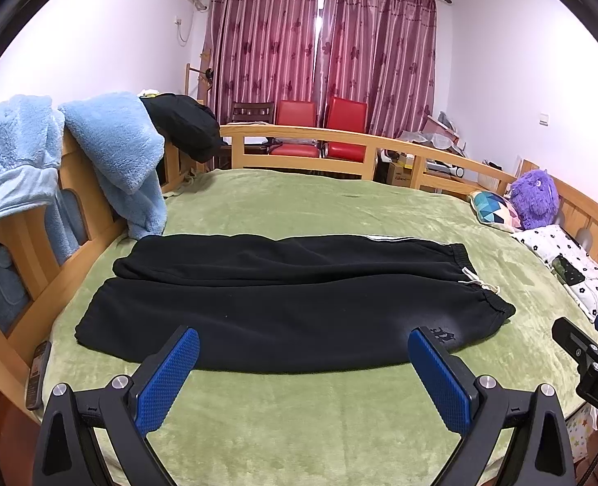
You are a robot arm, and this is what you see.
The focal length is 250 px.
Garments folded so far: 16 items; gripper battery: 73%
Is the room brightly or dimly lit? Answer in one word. Brightly
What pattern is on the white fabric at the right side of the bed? It has small dark spots scattered over it.
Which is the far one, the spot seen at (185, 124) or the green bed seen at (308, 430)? spot seen at (185, 124)
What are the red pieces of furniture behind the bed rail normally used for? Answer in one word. Sitting
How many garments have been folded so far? 16 items
